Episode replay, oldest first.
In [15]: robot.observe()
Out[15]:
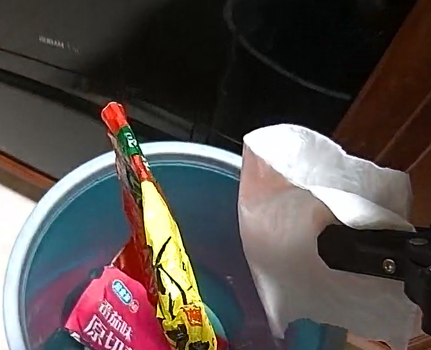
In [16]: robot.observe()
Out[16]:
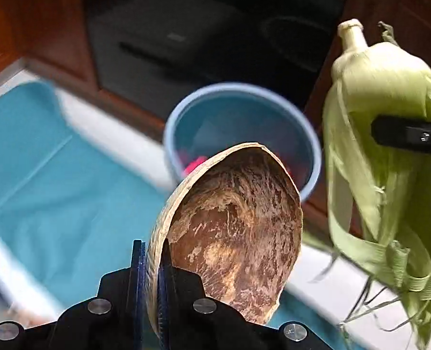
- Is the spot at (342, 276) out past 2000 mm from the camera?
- no
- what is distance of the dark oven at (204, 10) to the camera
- 490 mm
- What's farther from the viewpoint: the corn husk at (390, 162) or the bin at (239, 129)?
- the bin
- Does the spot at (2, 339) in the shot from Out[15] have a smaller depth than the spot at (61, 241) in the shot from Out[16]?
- no
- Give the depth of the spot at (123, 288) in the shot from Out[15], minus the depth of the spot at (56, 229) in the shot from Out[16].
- 140 mm
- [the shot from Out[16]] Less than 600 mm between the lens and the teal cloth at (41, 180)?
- yes
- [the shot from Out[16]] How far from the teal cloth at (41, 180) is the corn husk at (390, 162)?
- 328 mm
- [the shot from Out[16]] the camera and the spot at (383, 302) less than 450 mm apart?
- no
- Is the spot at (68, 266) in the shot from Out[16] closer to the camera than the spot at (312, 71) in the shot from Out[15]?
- yes
